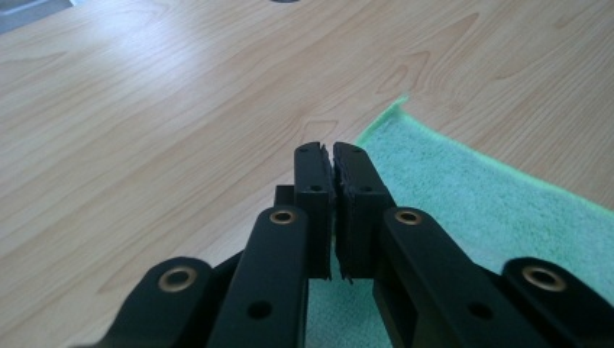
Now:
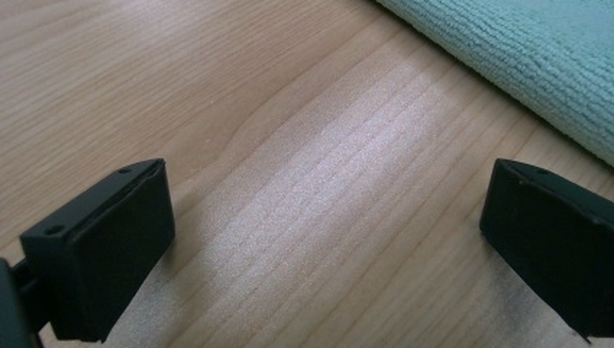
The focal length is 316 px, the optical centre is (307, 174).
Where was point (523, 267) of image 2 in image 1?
on the gripper
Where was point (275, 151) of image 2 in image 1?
out of view
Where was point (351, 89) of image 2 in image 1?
out of view
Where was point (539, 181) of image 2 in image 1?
on the gripper
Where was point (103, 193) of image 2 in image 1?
on the gripper
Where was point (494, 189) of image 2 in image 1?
on the gripper
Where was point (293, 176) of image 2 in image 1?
out of view
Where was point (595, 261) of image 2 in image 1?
on the gripper
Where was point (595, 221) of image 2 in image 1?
on the gripper
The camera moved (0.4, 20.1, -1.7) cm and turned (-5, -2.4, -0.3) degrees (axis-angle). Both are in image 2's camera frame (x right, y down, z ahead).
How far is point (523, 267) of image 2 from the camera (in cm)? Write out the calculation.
Match in image 1: it moves with the camera, so can't triangulate
Depth ≈ 7.4 cm
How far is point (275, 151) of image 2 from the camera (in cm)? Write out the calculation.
Match in image 1: out of view, so can't triangulate
Depth ≈ 10.8 cm
